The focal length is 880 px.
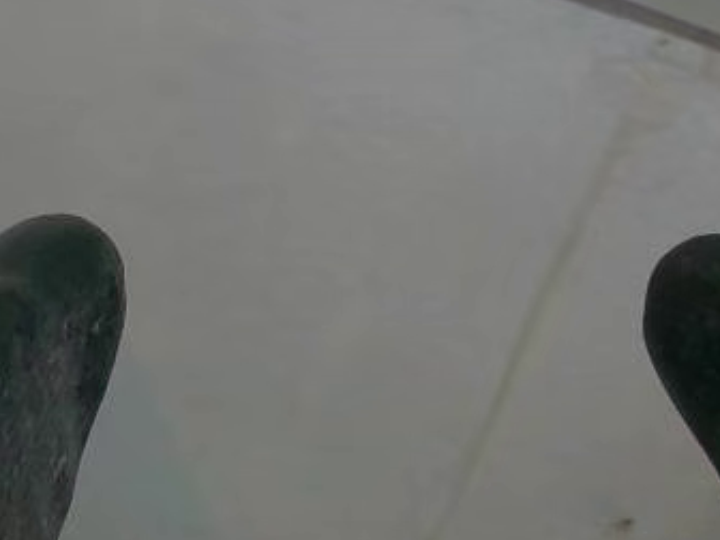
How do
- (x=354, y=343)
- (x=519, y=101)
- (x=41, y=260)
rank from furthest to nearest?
(x=354, y=343)
(x=519, y=101)
(x=41, y=260)

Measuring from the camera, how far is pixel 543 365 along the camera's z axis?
1.976ft

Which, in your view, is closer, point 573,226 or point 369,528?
point 573,226

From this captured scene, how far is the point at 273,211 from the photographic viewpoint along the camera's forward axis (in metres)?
0.558

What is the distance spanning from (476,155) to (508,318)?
0.121 meters

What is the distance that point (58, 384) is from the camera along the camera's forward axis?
3.19 inches

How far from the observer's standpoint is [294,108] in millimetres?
518

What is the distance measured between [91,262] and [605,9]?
43.5 centimetres

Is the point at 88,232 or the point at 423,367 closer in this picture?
the point at 88,232

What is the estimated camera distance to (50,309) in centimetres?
7.9

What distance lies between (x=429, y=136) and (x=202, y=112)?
5.50 inches

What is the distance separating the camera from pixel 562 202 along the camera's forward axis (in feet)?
1.760

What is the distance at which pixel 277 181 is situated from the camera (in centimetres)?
54.6

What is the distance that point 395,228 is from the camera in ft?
1.826

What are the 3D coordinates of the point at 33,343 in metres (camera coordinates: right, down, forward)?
(-0.028, 0.006, 0.074)

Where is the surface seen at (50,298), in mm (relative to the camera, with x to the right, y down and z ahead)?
(-29, 3, 80)

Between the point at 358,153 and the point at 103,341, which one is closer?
the point at 103,341

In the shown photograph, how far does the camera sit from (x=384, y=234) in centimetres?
55.9

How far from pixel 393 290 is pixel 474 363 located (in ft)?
0.261

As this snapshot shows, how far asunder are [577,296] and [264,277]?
0.206m

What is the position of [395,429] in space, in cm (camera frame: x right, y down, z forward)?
(2.6, 11.5, 64.4)

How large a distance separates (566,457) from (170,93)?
37.8cm

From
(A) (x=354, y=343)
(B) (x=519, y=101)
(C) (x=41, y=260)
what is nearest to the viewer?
(C) (x=41, y=260)
